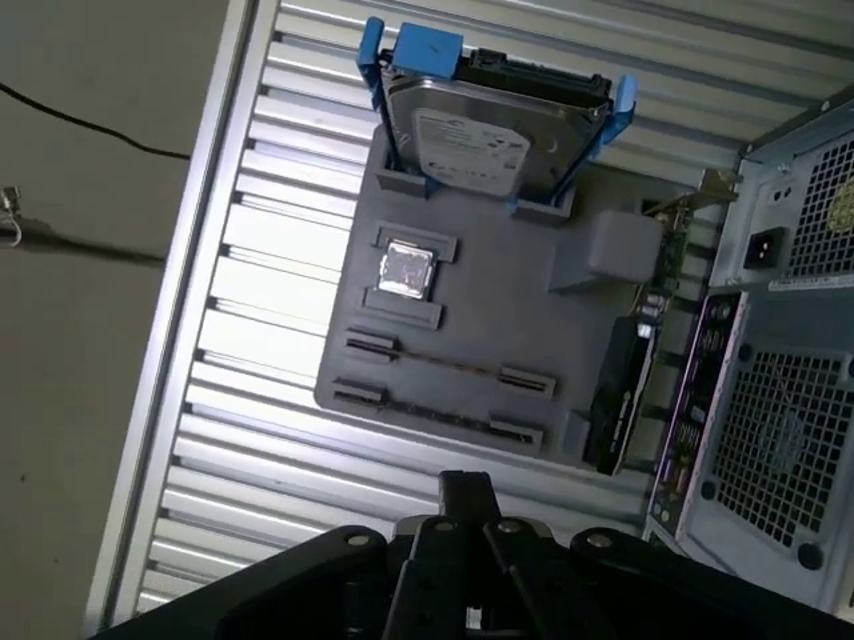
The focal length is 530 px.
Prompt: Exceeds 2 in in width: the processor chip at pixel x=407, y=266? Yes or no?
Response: No

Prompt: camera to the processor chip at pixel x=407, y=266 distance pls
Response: About 14.0 in

